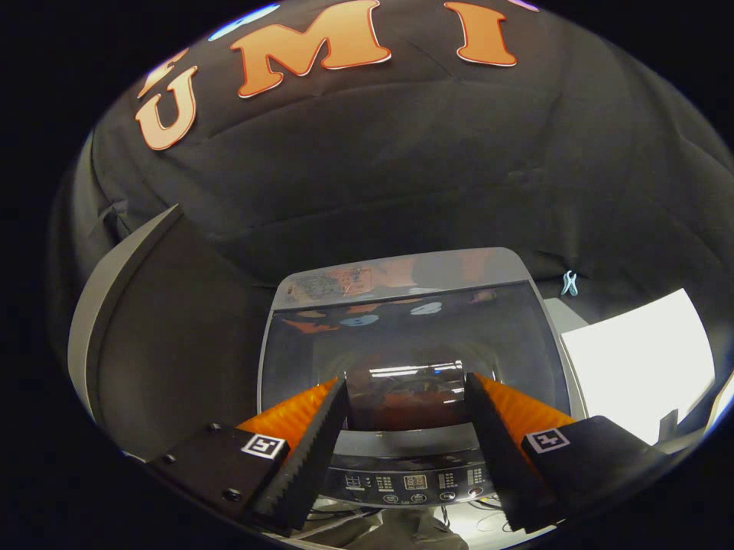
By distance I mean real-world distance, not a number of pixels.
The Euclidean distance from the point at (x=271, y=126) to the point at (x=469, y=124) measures 503 mm.
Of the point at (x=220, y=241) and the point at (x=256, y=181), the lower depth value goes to the point at (x=256, y=181).
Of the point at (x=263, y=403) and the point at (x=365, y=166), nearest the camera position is the point at (x=263, y=403).
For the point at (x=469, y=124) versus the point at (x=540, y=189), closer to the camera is the point at (x=469, y=124).
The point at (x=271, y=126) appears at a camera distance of 475 mm.
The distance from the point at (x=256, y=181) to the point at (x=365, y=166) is 312 mm.
